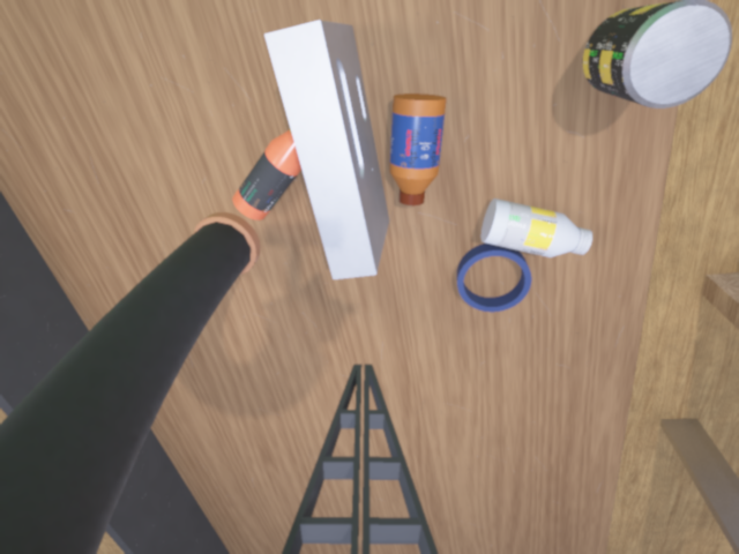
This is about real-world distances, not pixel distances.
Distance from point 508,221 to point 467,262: 81 millimetres
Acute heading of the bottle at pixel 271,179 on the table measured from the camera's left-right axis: 50 degrees
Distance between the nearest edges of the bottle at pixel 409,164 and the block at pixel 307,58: 15 millimetres
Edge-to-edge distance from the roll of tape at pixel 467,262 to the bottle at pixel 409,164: 96 millimetres
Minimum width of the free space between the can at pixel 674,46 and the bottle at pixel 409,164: 136 millimetres
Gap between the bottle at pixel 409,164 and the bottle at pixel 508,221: 73 millimetres
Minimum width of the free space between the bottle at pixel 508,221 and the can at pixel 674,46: 126 millimetres
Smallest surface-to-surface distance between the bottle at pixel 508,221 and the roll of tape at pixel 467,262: 8 millimetres
